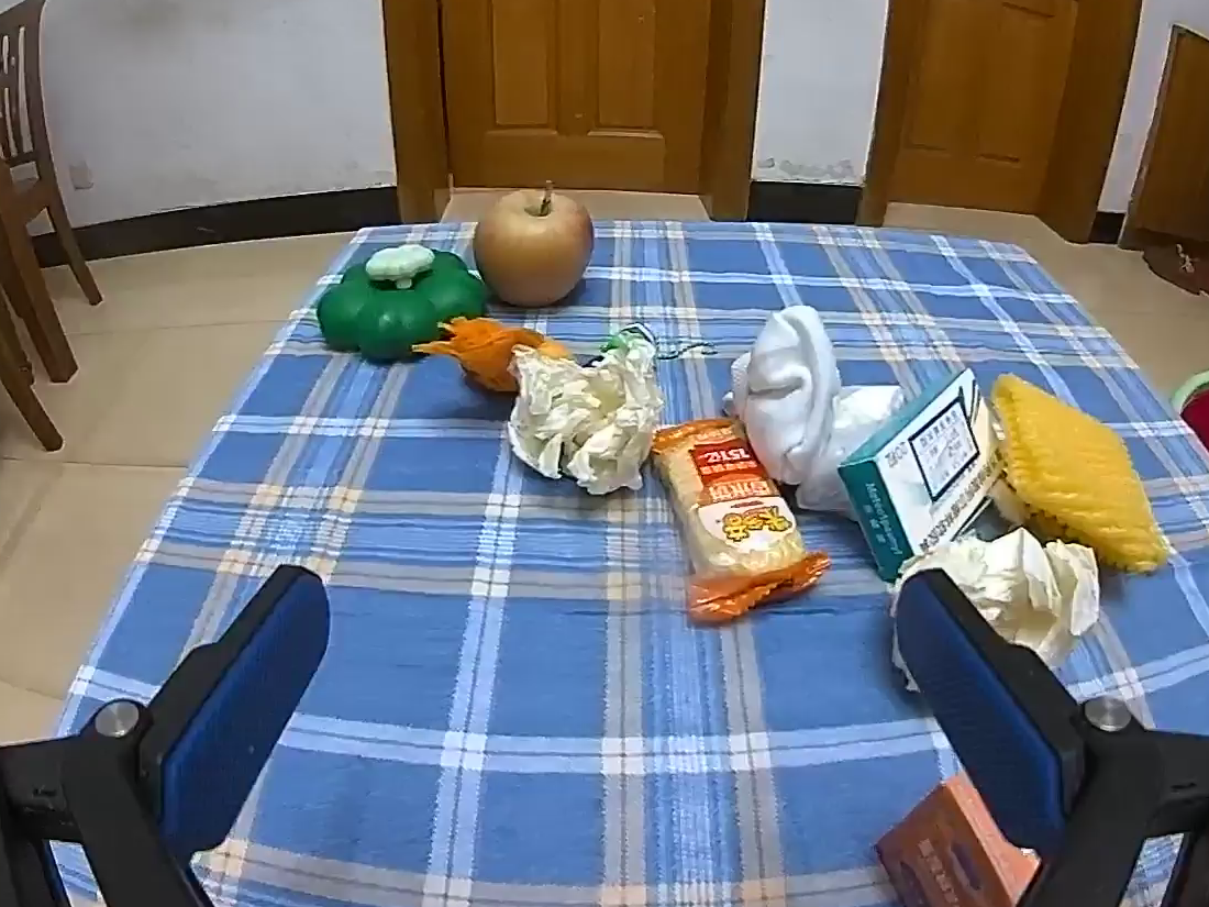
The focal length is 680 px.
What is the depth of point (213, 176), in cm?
168.6
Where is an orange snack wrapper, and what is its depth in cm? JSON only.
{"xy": [738, 526], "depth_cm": 22.9}
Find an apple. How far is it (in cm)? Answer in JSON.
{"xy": [536, 238], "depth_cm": 36.2}
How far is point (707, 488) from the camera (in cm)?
24.5
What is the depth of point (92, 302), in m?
1.52
